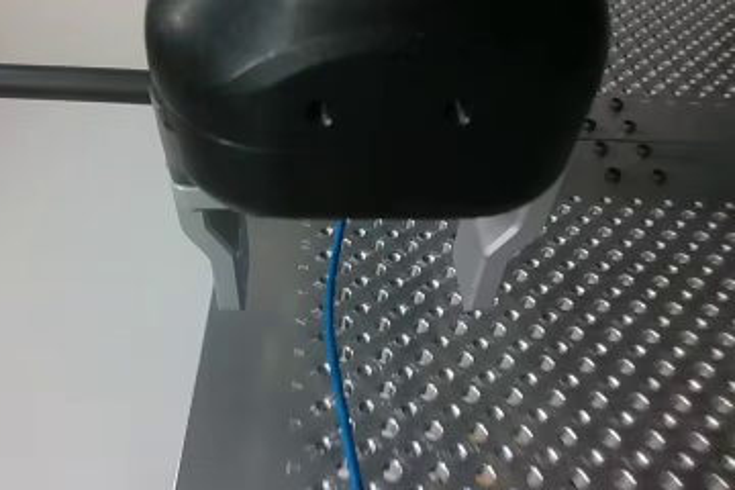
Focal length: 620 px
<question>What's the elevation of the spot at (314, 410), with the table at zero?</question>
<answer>0 cm</answer>
